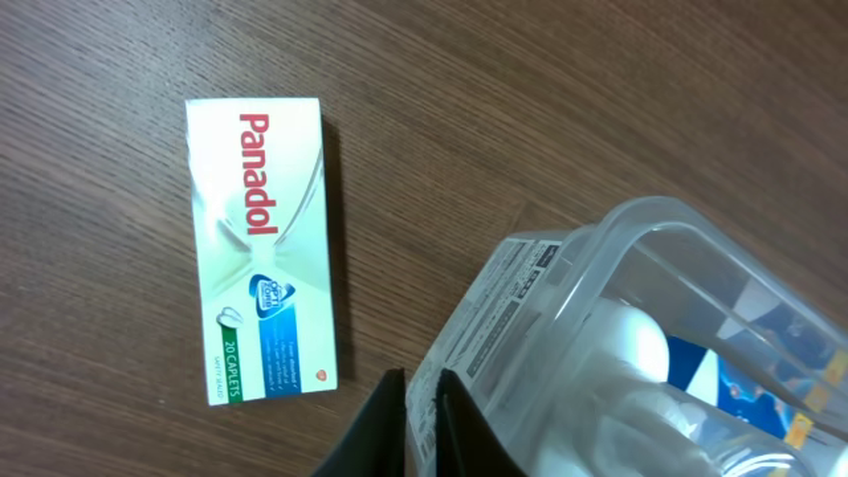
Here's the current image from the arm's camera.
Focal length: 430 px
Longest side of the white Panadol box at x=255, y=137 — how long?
0.118 m or so.
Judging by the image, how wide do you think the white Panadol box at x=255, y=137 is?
Close to 0.049 m.
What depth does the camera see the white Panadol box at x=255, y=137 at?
Somewhere near 0.167 m.
